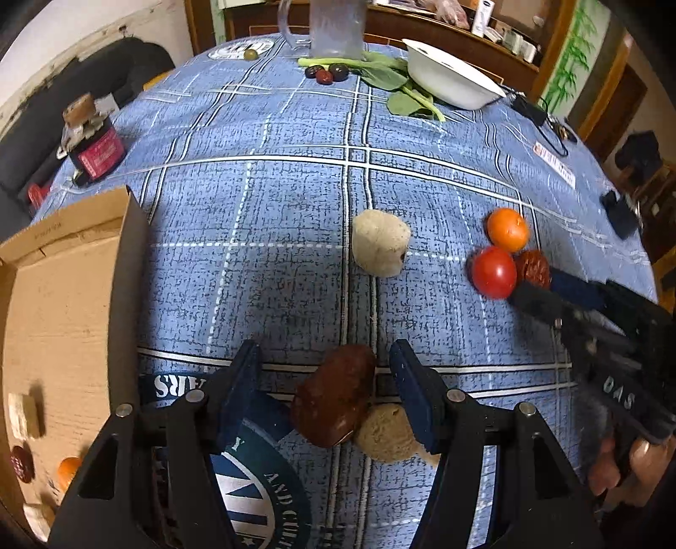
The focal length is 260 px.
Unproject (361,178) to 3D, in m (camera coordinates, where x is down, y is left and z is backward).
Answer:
(-0.069, -0.025, -0.175)

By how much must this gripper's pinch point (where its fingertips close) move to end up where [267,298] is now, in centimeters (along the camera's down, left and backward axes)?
(-2.3, 3.1, -0.5)

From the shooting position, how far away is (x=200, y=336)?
12.3 centimetres

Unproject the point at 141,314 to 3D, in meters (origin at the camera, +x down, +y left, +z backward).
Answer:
(0.023, 0.110, -0.125)

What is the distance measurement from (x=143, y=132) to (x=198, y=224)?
0.19m

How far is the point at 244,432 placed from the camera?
10.4 centimetres

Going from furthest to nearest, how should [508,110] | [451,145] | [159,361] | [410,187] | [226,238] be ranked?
[508,110], [451,145], [410,187], [226,238], [159,361]

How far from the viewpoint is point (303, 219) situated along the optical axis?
158 millimetres

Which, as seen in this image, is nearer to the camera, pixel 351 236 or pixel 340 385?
pixel 340 385

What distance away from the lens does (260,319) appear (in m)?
0.13

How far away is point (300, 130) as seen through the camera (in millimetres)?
198

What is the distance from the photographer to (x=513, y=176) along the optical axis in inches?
7.87

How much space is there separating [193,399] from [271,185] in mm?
144

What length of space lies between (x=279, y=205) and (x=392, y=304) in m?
0.09

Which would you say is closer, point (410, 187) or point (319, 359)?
point (319, 359)

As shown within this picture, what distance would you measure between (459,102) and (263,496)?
0.40 metres

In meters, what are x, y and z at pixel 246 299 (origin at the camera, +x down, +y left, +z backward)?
(0.012, 0.042, -0.134)

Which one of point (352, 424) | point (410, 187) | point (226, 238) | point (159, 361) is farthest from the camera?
point (410, 187)

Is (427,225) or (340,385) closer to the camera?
(340,385)

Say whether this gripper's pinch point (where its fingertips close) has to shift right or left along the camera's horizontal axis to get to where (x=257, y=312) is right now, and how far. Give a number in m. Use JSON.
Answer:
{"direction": "left", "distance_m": 0.035}

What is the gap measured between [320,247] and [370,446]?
10.8 cm

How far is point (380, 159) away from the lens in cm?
18.4

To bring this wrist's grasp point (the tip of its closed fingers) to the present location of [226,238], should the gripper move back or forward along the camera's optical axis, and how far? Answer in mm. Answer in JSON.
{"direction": "forward", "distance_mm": 20}

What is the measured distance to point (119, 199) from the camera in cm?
12.1

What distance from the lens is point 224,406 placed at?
7.1 cm

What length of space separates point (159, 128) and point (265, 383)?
0.28 metres

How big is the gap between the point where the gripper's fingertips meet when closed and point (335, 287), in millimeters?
31
